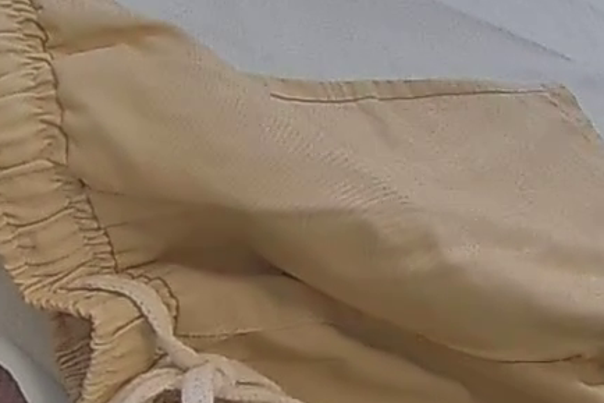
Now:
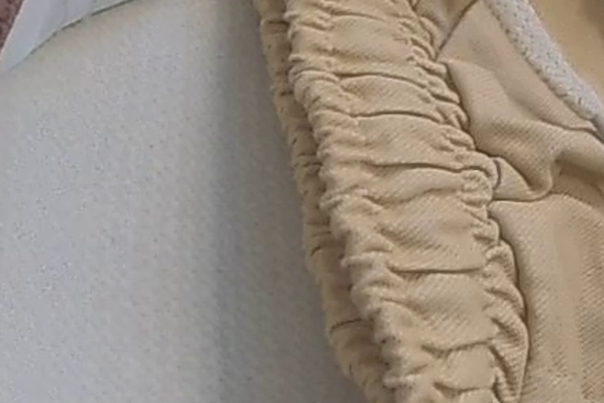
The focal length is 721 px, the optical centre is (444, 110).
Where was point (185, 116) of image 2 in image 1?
out of view
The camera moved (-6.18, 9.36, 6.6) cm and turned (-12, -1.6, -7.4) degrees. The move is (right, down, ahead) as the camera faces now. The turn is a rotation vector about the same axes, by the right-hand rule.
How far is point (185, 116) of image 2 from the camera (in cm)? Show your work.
In image 1: out of view, so can't triangulate
Estimated depth ≈ 9.8 cm
